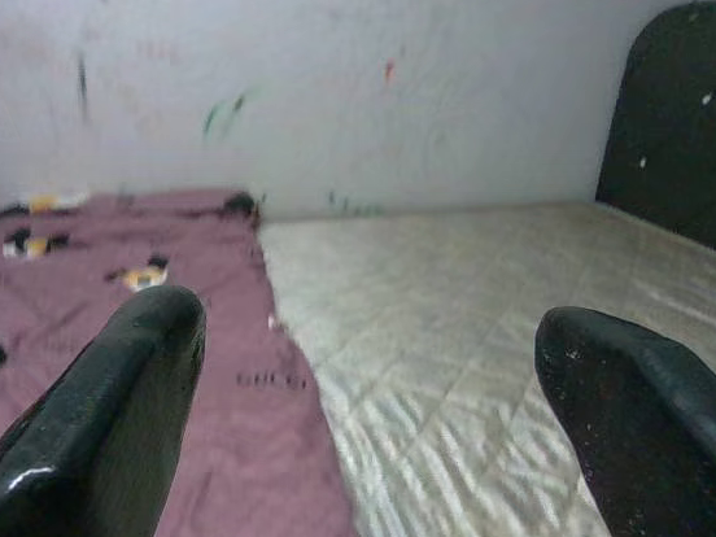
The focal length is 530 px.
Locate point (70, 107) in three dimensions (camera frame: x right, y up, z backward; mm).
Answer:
(-652, 366, -1167)

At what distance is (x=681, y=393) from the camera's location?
6.7 cm

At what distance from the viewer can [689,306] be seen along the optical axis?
1.037 meters

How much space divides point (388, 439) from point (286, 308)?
0.375 m

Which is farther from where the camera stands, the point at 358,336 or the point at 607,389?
the point at 358,336

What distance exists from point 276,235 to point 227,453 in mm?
767

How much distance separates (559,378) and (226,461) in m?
0.558

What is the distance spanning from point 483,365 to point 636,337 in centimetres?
76.8

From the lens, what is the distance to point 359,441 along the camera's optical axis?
0.653 meters

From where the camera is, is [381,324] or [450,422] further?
[381,324]

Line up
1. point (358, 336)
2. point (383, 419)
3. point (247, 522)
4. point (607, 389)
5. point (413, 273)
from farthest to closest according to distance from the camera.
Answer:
point (413, 273), point (358, 336), point (383, 419), point (247, 522), point (607, 389)

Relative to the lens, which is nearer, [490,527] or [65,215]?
[490,527]

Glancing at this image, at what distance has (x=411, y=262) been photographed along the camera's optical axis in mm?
1175

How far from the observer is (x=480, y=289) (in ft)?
3.492

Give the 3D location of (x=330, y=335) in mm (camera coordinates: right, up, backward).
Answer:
(-48, -113, -878)

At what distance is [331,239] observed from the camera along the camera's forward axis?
1288 millimetres

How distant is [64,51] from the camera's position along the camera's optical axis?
3.703 feet

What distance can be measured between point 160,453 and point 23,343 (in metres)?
0.853

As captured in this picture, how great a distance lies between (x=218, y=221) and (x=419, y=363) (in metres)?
0.624

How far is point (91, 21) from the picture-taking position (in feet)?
3.690

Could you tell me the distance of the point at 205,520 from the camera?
51.0 cm

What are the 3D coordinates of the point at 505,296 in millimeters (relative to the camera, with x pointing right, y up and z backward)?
(291, -56, -1045)

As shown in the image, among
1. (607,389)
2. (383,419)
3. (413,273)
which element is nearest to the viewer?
(607,389)
